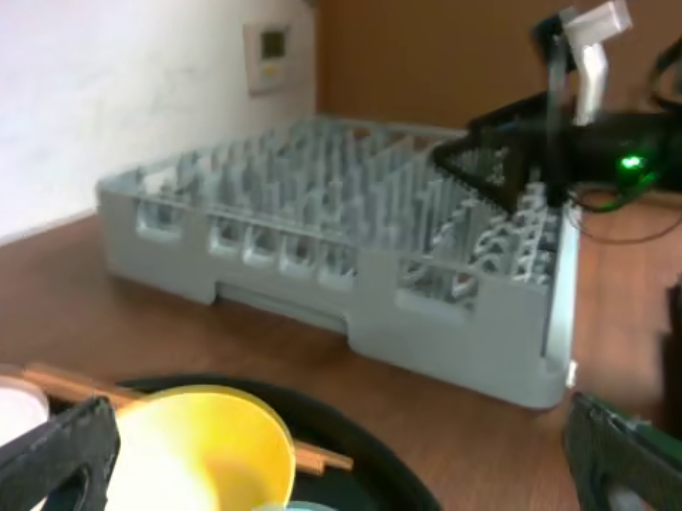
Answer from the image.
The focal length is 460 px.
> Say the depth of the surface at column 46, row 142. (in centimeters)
I'd estimate 60.7cm.
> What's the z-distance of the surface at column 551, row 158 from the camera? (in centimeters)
It's 32.1cm away.
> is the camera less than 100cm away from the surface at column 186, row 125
Yes.
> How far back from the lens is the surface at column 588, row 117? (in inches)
The surface at column 588, row 117 sits about 12.8in away.
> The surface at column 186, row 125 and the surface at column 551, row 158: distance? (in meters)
Approximately 0.659m.
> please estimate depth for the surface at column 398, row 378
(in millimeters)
Estimated at 382mm.
